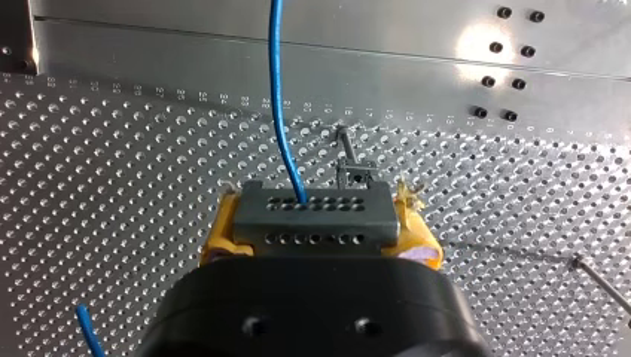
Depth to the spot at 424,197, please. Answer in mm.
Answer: Roughly 466 mm.
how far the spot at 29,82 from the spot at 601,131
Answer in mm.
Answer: Roughly 551 mm.
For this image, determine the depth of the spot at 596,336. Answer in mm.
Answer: Roughly 538 mm.
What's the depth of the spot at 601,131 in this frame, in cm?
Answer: Roughly 44.1 cm.
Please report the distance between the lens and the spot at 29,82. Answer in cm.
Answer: Roughly 41.6 cm.
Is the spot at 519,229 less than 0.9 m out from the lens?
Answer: Yes.
